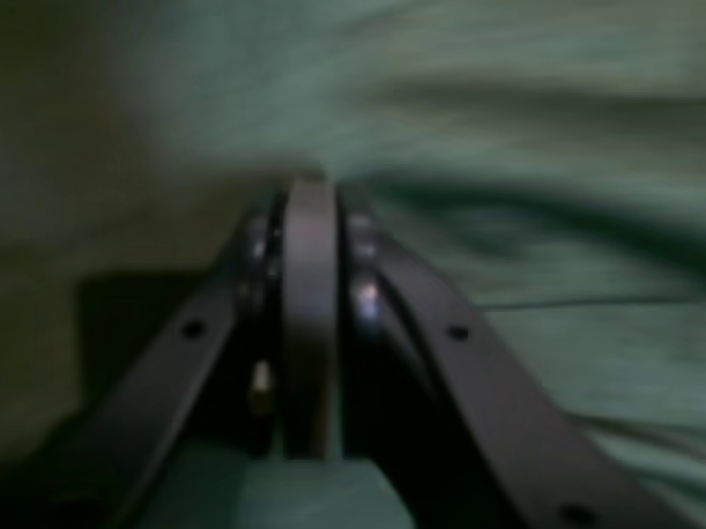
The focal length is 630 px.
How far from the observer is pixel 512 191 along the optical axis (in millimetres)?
154

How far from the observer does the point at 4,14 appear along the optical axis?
129 millimetres

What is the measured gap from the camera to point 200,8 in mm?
138

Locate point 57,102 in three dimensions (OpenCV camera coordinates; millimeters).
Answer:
(-64, -35, 134)

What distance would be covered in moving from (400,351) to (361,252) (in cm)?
1.9

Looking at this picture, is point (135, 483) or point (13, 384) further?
point (13, 384)

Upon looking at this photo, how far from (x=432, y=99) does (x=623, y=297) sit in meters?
0.073

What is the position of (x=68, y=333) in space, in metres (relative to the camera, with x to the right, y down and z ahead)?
(-0.065, 0.016, 0.142)

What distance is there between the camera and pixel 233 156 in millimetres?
145

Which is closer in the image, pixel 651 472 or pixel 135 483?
pixel 135 483

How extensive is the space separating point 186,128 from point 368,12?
0.162 feet

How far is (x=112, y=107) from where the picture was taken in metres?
0.137

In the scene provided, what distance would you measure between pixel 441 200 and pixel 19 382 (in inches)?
4.21

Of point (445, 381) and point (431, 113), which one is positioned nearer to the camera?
point (445, 381)

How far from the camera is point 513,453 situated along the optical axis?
0.064 metres

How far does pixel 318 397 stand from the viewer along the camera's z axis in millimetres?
96

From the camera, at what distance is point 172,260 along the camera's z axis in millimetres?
145

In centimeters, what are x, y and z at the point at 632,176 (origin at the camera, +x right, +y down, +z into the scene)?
(6.7, -2.1, 15.7)

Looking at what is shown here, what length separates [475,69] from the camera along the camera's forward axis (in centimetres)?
15.3

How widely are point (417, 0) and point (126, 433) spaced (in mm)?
123

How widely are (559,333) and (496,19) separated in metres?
0.080
